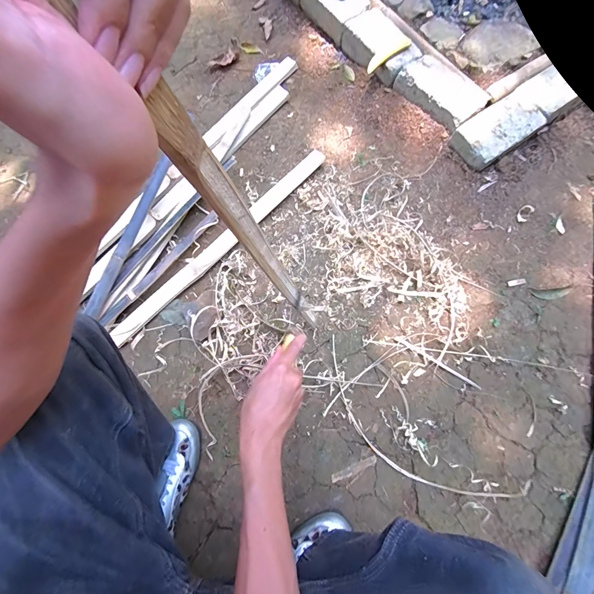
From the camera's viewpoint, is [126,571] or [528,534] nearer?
[126,571]

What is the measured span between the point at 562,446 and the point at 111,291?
933 millimetres

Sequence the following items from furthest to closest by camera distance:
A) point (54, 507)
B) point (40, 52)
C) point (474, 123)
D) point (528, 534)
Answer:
point (474, 123) > point (528, 534) > point (54, 507) > point (40, 52)

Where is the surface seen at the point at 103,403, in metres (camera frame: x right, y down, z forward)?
(-0.194, 0.106, 0.321)

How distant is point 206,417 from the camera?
636 mm

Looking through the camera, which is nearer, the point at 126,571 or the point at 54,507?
the point at 54,507

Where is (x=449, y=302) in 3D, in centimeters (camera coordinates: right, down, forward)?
(31.4, 1.1, 66.0)

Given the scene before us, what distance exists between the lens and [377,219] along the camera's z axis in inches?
28.13

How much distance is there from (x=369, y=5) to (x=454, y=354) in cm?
94.4

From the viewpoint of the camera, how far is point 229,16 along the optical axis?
0.984 meters

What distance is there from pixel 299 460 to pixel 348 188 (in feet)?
1.967

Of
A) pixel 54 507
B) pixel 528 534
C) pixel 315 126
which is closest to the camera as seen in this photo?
pixel 54 507

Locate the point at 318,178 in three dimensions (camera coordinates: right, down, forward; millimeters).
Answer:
(52, -289, 779)

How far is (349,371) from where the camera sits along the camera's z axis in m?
0.633

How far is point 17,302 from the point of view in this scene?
157 millimetres

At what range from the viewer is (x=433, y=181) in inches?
29.62

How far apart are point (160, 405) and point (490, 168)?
90.2 centimetres

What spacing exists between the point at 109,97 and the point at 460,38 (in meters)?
1.115

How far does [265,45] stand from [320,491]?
116.0 cm

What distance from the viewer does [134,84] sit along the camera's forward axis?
12.2 centimetres

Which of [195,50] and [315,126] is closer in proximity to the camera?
[315,126]

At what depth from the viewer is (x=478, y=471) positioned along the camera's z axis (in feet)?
1.911

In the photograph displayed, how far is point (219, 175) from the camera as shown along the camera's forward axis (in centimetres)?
20.0
